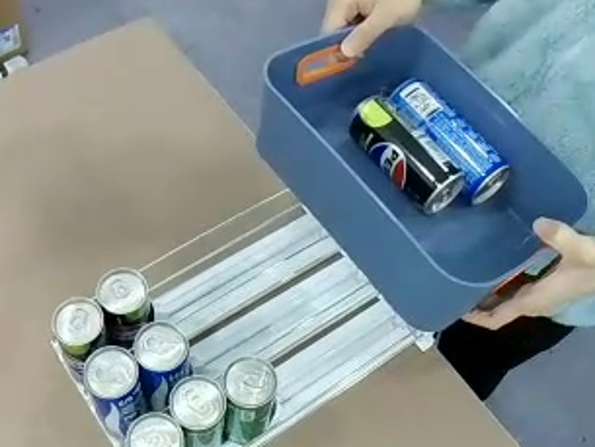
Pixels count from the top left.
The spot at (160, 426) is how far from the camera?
59.8 cm
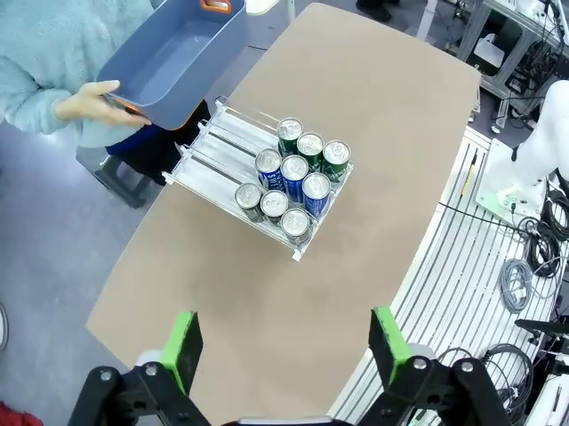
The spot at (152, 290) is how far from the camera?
68.4 cm
